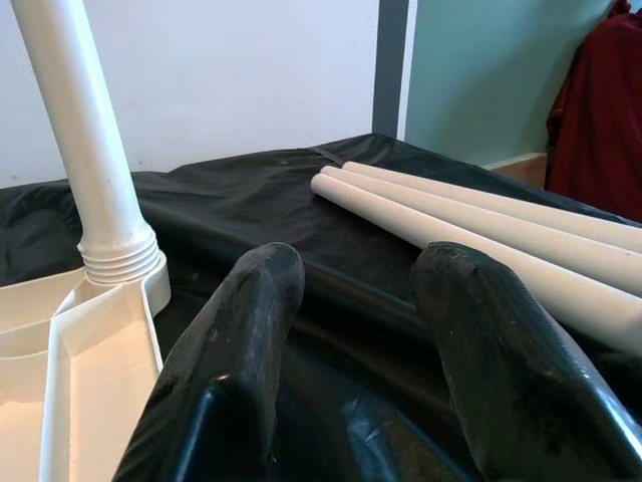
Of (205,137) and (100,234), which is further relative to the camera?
(205,137)

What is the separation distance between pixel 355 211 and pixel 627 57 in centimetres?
106.7

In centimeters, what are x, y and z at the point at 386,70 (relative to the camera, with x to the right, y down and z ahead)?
(12.7, -34.2, 83.4)

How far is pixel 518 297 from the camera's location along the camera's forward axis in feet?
0.220

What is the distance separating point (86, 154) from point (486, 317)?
0.273 m

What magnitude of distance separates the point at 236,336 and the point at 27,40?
0.261 meters

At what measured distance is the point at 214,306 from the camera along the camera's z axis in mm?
70

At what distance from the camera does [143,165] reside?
617 millimetres

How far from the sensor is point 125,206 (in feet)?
0.942

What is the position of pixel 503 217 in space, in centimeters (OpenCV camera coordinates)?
(15.9, -1.9, 36.5)

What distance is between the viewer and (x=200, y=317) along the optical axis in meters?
0.069

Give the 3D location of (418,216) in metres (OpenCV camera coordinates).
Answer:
(0.091, -0.021, 0.394)

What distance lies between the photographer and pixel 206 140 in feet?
2.170

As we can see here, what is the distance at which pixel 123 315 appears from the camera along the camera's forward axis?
0.297 metres

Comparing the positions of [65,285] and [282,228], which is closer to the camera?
[65,285]

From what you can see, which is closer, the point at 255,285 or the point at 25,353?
the point at 255,285

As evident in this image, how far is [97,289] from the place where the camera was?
0.288m

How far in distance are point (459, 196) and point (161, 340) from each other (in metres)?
0.307

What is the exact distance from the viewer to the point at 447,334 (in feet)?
0.263

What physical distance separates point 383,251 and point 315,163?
1.064 ft

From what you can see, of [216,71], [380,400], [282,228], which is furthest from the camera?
[216,71]

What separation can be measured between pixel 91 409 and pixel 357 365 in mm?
166

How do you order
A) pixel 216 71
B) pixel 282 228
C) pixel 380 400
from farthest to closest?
pixel 216 71
pixel 282 228
pixel 380 400
